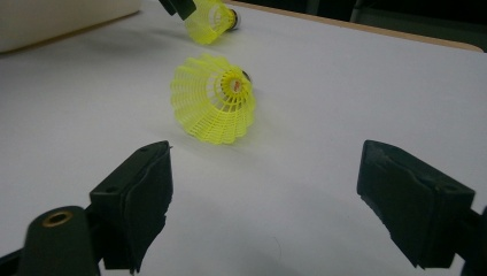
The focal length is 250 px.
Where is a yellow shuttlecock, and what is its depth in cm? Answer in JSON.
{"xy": [211, 98], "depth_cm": 21.5}
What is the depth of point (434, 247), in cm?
6.7
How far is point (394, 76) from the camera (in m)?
0.278
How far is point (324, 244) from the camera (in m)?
0.135
